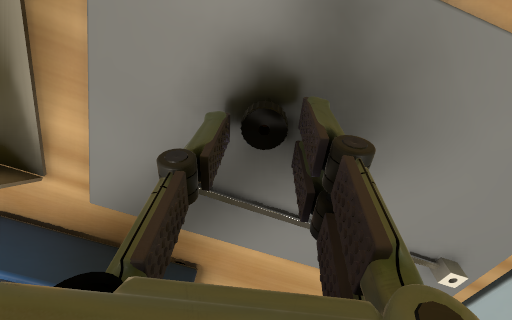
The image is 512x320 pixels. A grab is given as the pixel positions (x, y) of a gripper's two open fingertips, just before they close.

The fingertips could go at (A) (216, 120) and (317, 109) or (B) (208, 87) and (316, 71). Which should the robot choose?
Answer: A

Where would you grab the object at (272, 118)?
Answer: [[227, 114], [305, 120]]

